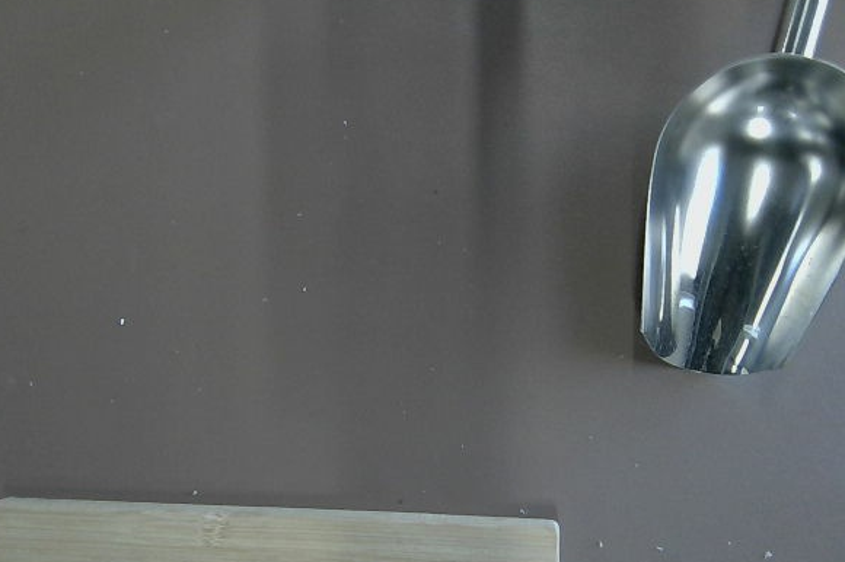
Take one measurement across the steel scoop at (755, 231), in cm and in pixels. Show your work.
True size ≈ 14.3 cm
Edges: (749, 372), (764, 56)
Size in the image = √((764 − 749)² + (372 − 56)²) = 316 px
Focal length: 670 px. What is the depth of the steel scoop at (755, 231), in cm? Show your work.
Distance from the camera = focal length × true size ÷ size in the image = 670 × 14.3 ÷ 316 = 30.3 cm
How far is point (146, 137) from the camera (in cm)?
39.7
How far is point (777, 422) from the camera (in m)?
0.332
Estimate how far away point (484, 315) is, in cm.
35.9
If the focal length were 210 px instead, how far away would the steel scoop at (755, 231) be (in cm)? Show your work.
Distance from the camera = focal length × true size ÷ size in the image = 210 × 14.3 ÷ 316 = 9.5 cm
